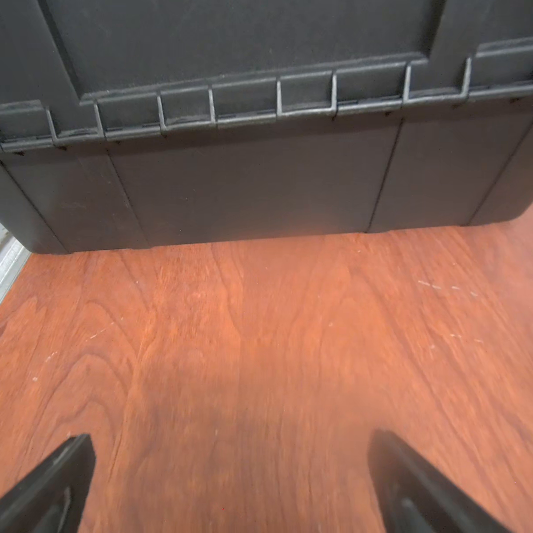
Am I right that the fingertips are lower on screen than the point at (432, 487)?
Nope.
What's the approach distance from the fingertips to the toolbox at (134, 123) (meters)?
Approximately 0.111 m.
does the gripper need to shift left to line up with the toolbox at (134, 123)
Yep
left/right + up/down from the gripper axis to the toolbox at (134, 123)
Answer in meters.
Left by 0.051 m / up by 0.084 m.
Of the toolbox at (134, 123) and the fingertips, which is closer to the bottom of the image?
The fingertips.
